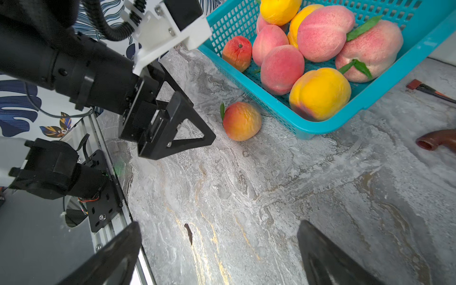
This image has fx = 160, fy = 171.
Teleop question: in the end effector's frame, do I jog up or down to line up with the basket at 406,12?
Up.
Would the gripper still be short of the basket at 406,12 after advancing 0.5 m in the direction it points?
No.
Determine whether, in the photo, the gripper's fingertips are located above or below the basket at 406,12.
Below.
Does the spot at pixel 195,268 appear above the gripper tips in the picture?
No.
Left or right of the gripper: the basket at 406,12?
Right.
